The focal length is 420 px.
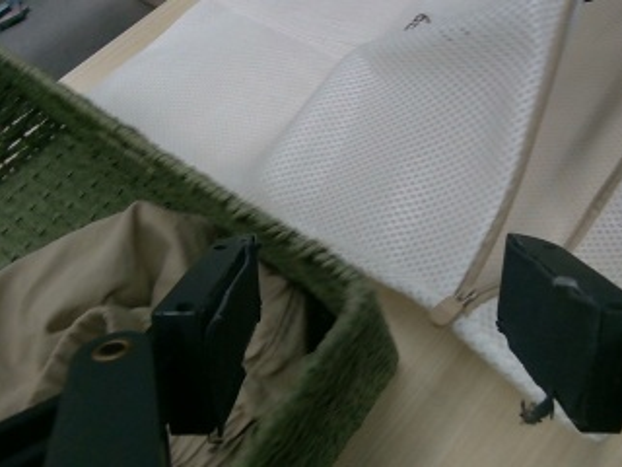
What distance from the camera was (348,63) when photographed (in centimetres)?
28.8

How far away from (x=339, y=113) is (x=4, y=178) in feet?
0.996

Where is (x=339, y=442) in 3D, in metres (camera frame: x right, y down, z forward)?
(0.014, 0.101, 0.203)

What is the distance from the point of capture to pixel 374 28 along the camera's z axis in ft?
1.230

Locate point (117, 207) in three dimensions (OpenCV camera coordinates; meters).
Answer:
(-0.148, -0.020, 0.338)

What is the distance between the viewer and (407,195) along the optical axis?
237 millimetres

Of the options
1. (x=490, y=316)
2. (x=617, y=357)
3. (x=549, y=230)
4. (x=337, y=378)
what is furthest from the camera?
(x=549, y=230)

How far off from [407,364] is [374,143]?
13.3 centimetres

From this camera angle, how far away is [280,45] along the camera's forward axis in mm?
391

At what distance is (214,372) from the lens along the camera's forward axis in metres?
0.076

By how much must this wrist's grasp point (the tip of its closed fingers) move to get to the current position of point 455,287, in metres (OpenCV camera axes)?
(0.054, 0.021, 0.097)

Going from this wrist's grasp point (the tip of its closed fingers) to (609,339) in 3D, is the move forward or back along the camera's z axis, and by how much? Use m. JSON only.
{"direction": "back", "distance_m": 0.047}

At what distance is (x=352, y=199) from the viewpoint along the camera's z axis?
254 millimetres

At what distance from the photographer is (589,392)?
6.7cm

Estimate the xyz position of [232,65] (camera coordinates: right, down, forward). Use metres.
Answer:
(-0.071, -0.155, 0.393)

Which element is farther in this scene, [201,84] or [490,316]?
[201,84]

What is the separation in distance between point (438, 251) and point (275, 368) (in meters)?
0.107

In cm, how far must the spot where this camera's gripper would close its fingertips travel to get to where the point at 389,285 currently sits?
12.1

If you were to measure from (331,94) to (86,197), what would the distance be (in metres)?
0.215

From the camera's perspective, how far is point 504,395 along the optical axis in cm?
21.1

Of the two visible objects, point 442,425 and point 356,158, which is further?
point 356,158

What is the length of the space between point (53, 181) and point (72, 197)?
0.101 feet

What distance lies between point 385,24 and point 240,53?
137 millimetres

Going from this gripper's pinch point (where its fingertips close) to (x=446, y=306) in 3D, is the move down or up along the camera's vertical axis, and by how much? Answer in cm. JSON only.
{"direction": "down", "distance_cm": 3.0}

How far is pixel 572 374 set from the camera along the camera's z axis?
0.232 feet

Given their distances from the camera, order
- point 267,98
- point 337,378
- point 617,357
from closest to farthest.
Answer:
point 617,357
point 337,378
point 267,98

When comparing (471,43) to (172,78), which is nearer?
(471,43)
